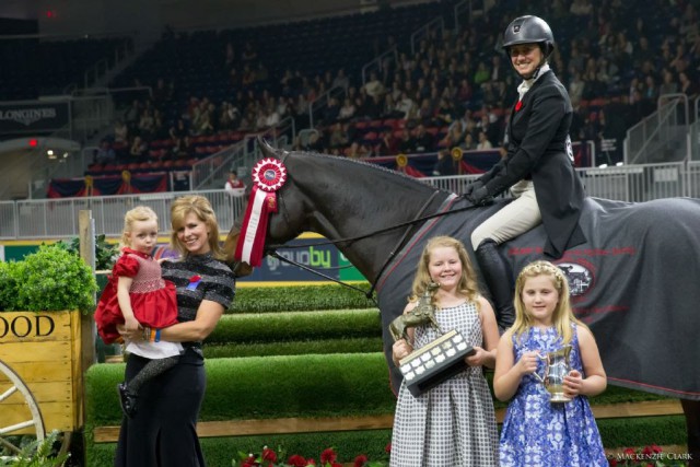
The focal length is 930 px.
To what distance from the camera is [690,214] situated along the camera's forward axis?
3.95 metres

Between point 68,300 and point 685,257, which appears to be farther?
point 68,300

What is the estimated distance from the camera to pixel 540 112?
4059 millimetres

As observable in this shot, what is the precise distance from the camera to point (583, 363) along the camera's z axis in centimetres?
331

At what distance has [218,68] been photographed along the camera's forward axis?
24.3 m

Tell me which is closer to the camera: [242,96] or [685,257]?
[685,257]

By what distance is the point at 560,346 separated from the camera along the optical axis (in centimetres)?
329

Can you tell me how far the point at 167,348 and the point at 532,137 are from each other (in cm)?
179

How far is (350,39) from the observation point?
23328mm

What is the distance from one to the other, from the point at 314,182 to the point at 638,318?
65.0 inches

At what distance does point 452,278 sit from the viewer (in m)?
3.47

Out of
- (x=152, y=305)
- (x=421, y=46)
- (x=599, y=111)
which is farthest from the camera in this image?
(x=421, y=46)

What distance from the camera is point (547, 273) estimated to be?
331 centimetres

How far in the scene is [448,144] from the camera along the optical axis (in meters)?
17.7

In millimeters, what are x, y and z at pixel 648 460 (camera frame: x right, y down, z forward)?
(1562, 1192, 4852)

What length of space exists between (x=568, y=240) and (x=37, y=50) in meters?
24.1

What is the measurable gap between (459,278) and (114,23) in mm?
24736

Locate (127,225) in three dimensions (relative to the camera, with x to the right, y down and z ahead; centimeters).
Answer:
(-88, -3, 367)

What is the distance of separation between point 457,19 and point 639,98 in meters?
6.35

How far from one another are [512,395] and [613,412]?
7.07ft

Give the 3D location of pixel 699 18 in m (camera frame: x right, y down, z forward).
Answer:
(6.96, -4.29, 18.44)

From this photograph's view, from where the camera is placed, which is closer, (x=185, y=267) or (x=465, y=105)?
(x=185, y=267)

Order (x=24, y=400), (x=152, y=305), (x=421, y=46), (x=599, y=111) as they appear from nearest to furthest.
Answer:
(x=152, y=305) < (x=24, y=400) < (x=599, y=111) < (x=421, y=46)
